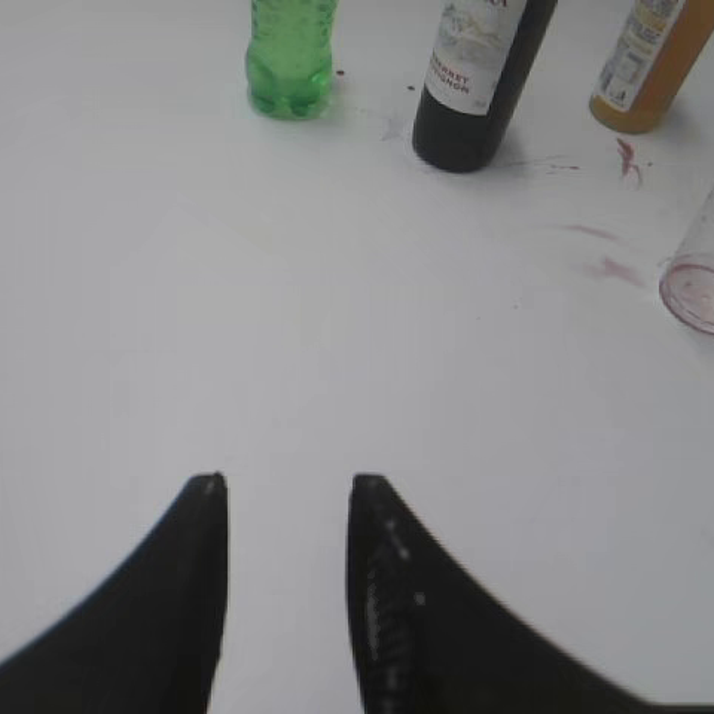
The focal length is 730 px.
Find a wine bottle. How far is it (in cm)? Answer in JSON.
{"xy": [488, 37], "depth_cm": 40.5}
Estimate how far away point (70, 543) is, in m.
0.310
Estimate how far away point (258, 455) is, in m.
0.343
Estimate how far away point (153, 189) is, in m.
0.460
